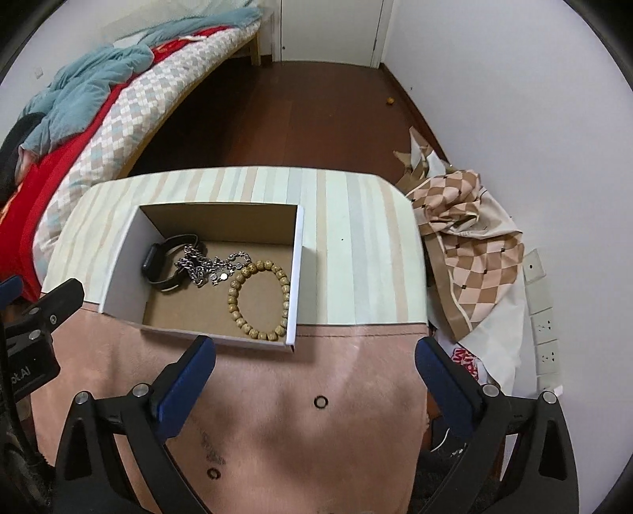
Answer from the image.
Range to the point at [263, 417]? 197 millimeters
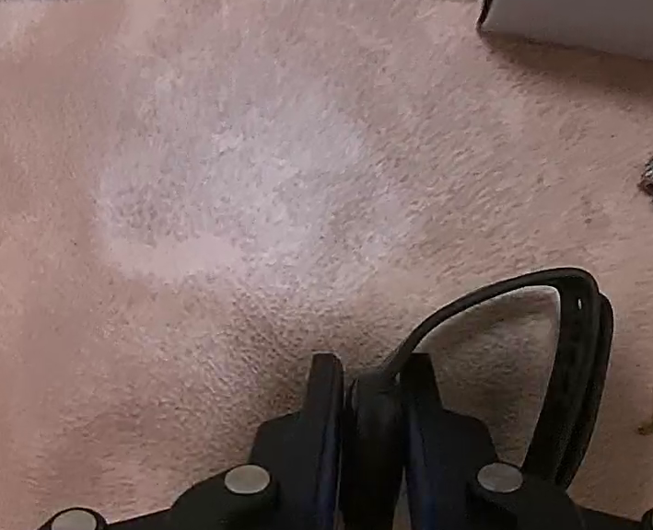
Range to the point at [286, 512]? 78 millimeters
